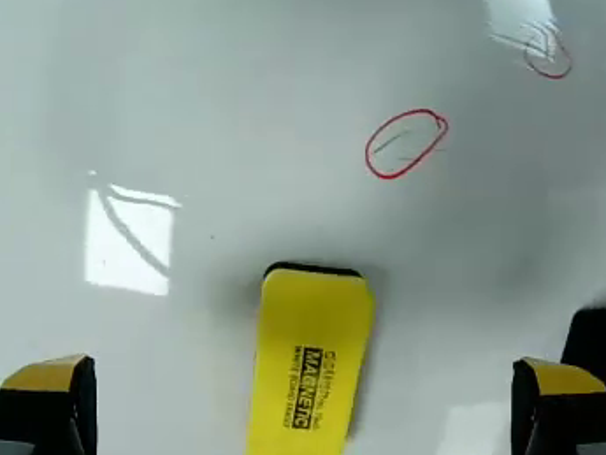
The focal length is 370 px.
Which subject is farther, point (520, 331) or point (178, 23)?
point (520, 331)

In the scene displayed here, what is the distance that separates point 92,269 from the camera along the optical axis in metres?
0.176

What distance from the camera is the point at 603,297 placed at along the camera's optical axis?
19.1 cm

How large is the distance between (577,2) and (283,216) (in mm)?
255

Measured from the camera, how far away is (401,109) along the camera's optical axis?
0.175m

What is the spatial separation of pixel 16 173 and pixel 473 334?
0.918 feet

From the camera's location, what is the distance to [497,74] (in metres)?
0.175

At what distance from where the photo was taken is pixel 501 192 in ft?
0.594

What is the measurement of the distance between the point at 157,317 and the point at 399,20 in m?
0.203

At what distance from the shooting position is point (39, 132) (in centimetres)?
16.7

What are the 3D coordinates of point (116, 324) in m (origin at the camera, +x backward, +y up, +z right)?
(-0.180, -0.054, -0.101)

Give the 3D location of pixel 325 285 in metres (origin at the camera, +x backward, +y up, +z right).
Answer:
(-0.155, -0.025, 0.010)

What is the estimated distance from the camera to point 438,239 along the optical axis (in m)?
0.182

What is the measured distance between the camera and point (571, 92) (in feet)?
0.583

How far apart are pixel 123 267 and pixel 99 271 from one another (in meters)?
0.016

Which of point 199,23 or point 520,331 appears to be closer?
point 199,23

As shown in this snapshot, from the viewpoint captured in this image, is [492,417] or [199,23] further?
[492,417]

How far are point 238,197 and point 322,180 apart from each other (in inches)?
1.63

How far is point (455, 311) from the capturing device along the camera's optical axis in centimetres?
18.6

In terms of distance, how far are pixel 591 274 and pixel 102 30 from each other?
1.098 feet

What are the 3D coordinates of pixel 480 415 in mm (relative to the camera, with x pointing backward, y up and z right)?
(-193, -120, 111)
